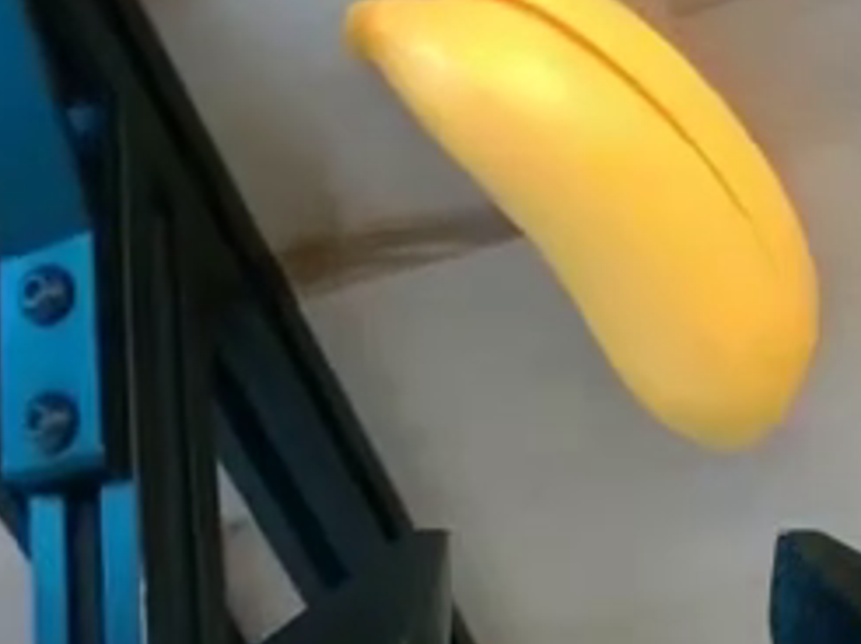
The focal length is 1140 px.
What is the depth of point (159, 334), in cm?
17.8
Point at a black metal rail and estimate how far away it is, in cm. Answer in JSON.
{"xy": [166, 330], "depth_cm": 18.1}
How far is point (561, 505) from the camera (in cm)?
23.4
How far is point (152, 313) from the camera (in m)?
0.18
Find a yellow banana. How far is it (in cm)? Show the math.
Position in the image: (610, 194)
Endpoints: (533, 241), (715, 93)
Size in the image = sqrt((715 - 533)^2 + (241 - 93)^2) = 235 px
Physical size ≈ 3.4 cm
Distance = focal length * physical size / size in the image = 1140 * 3.4 / 235 = 16.5 cm
